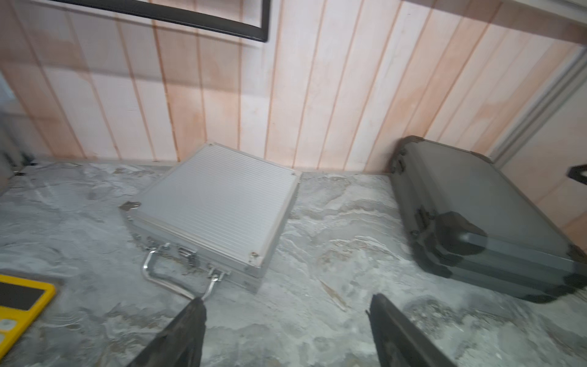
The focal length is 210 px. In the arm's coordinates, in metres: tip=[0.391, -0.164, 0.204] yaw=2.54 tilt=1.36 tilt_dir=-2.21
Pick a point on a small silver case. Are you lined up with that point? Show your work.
Small silver case: at (219, 202)
Where the gripper would land, going straight down: below the picture
Gap right in the picture ≈ -0.085 m
Gap up in the picture ≈ 0.182 m
Picture right, in the arm's axes = (cos(yaw), sin(yaw)) = (cos(2.54), sin(2.54)) = (-0.824, 0.566)
Picture up, in the arm's axes = (-sin(yaw), cos(yaw)) = (-0.566, -0.824)
Move = gap right × picture right + gap up × picture up = -0.085 × (-0.824, 0.566) + 0.182 × (-0.566, -0.824) = (-0.033, -0.198) m
Target = tip + move = (0.391, -0.164) + (-0.033, -0.198) = (0.358, -0.362) m
Distance to move = √((-0.033)² + (-0.198)²) = 0.201 m
Lined up (within 0.02 m)? 0.201 ≥ 0.02, so no
